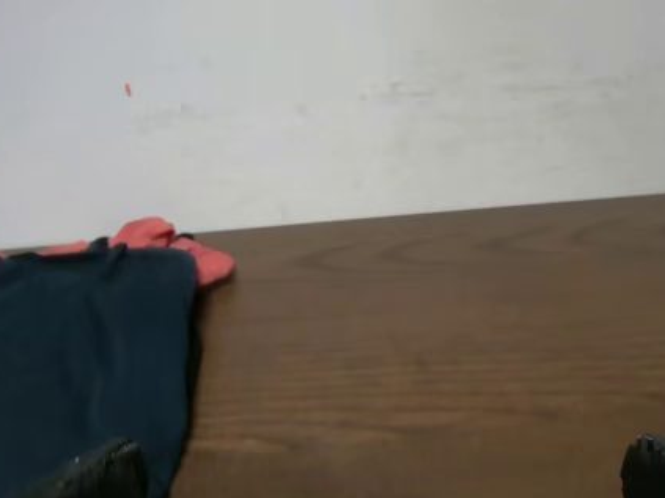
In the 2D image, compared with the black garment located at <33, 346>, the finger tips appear lower.
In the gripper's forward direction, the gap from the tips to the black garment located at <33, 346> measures 24 centimetres.
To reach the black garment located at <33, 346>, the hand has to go left.
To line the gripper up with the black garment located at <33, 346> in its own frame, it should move 26 centimetres to the left and 13 centimetres down.
